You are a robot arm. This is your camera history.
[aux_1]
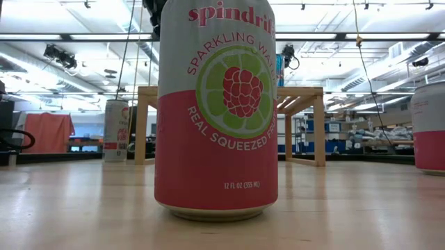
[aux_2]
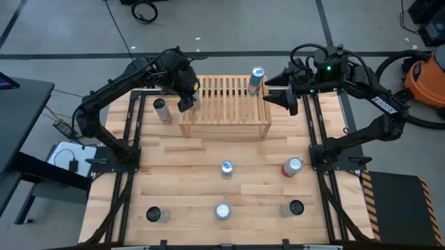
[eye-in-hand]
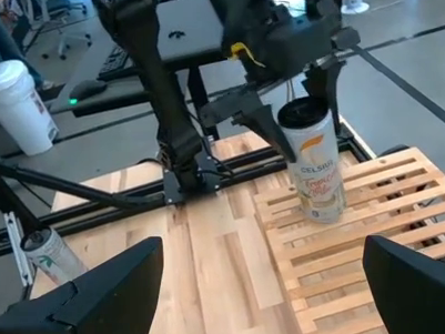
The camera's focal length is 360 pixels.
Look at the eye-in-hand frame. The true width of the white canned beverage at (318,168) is 58 millimeters.
